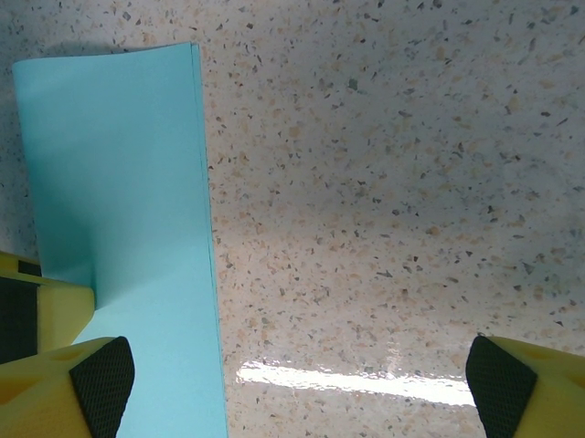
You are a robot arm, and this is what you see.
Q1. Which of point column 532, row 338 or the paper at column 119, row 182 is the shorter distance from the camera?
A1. The closer one is point column 532, row 338.

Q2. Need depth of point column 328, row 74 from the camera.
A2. Somewhere near 12.9 centimeters.

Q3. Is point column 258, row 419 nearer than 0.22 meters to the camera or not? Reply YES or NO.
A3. YES

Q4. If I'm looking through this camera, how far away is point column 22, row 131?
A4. 19.7 centimeters from the camera.

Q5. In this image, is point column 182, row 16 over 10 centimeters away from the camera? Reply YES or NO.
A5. YES

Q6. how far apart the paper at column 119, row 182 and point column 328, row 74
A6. Best guess: 11.2 centimeters.

